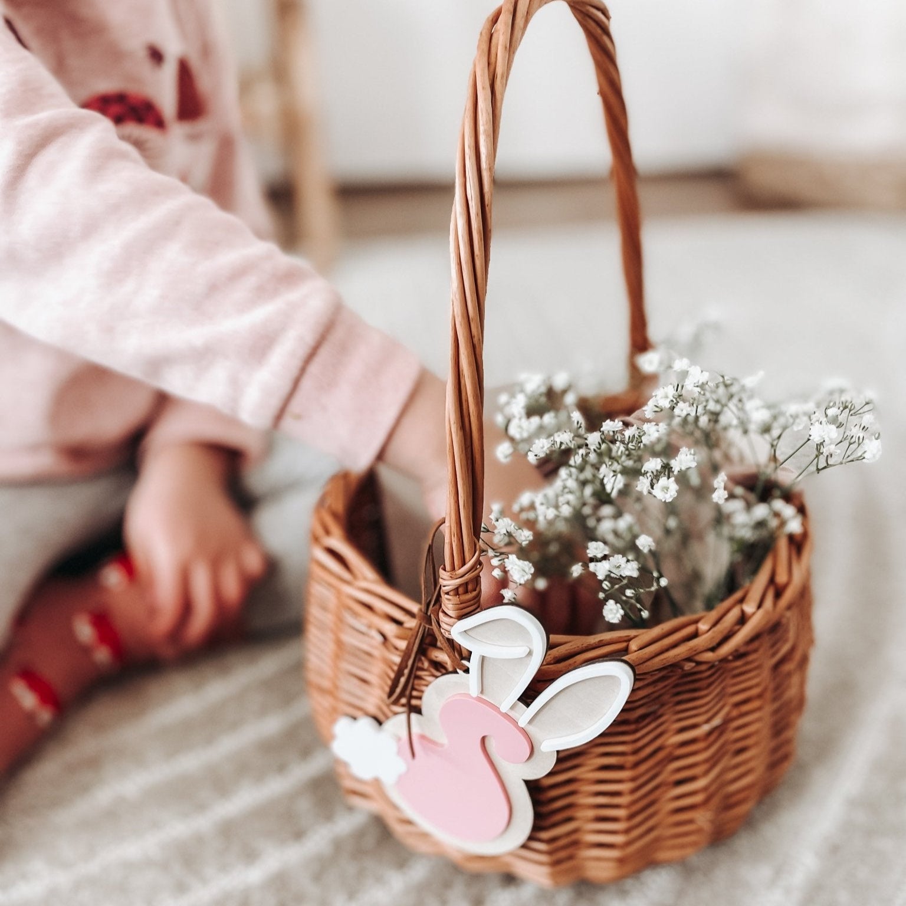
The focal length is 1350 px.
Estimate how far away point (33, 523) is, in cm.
63.7
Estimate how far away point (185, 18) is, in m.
0.615
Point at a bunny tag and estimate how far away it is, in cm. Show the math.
Location: (485, 733)
Endpoints: (392, 798), (623, 662)
Span in the image = √((623 - 392)² + (798 - 662)²) = 268 px
Real span ≈ 9.1 cm
Depth = focal length × real span / span in the image = 1350 × 9.1 / 268 = 45.8 cm
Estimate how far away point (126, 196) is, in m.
0.490
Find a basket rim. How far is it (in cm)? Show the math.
Location: (587, 648)
Endpoints: (312, 554), (779, 619)
Span in the image = √((779 - 312)² + (619 - 554)²) = 472 px
Real span ≈ 16.3 cm
Depth = focal length × real span / span in the image = 1350 × 16.3 / 472 = 46.6 cm
